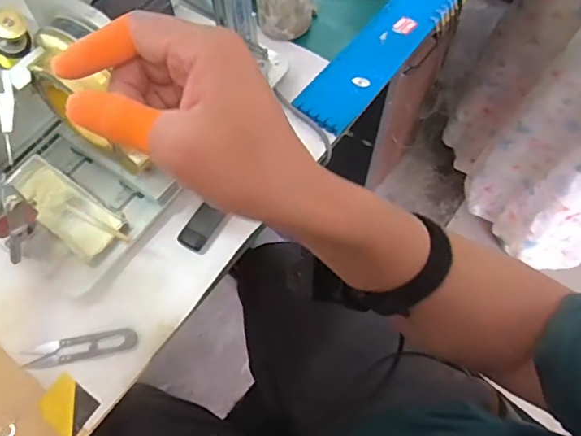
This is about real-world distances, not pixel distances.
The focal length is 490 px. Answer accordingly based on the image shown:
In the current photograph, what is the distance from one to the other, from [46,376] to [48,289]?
80 mm

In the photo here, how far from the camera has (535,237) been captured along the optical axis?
96.9 centimetres

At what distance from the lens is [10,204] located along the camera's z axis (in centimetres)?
34.6

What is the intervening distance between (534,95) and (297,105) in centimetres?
49.7

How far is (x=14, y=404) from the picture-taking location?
1.369 feet

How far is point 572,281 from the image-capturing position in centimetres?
122.6

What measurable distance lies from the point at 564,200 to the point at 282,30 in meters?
0.59

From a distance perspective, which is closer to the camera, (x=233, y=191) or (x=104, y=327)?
(x=233, y=191)

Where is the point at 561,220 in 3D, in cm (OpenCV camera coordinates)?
(48.8, 0.5, 91.5)

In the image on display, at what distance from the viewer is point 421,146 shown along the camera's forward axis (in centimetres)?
133.3

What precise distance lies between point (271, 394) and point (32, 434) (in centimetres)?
33.1

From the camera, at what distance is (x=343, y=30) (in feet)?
2.02

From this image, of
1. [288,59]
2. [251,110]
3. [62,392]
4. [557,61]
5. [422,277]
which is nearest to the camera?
[251,110]

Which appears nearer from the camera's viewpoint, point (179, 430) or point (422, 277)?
point (422, 277)

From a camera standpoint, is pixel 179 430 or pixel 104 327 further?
pixel 179 430

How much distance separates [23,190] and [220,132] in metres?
0.34

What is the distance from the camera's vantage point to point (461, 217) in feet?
4.07

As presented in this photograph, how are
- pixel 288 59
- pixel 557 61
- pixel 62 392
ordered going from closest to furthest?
pixel 62 392 < pixel 288 59 < pixel 557 61

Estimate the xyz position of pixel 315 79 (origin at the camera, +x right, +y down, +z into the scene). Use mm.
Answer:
(29, -161, 573)

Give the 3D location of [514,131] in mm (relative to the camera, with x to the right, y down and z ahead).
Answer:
(405, -157, 912)

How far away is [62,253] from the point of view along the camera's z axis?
44.0 cm

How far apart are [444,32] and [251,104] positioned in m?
0.79

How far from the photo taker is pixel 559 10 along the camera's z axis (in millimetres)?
776
